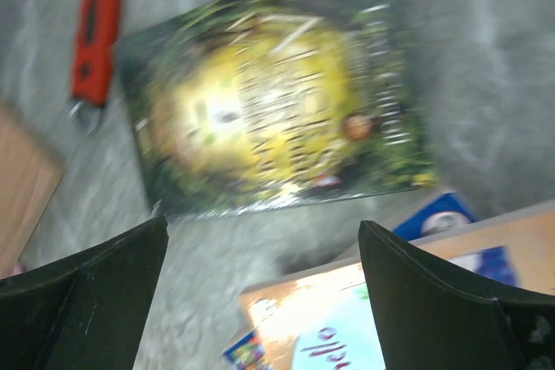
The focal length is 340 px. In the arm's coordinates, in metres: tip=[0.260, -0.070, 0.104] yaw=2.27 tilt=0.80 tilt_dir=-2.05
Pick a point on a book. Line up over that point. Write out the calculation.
Book: pixel (274, 109)
Where the gripper would land: (312, 194)
Error right in the image ≈ -0.027 m
Error up in the image ≈ 0.057 m
Image right, in the arm's axes = (cos(yaw), sin(yaw)) = (cos(2.27), sin(2.27)) = (-0.644, 0.765)
Image up, in the arm's axes = (-sin(yaw), cos(yaw)) = (-0.765, -0.644)
Move = error right · image right + error up · image up = -0.027 · (-0.644, 0.765) + 0.057 · (-0.765, -0.644) = (-0.026, -0.057) m
New position = tip + move = (0.260, -0.070) + (-0.026, -0.057) = (0.234, -0.127) m
Length of the move = √((-0.026)² + (-0.057)²) = 0.063 m
Lined up before the move (within 0.02 m)? 0.063 ≥ 0.02, so no
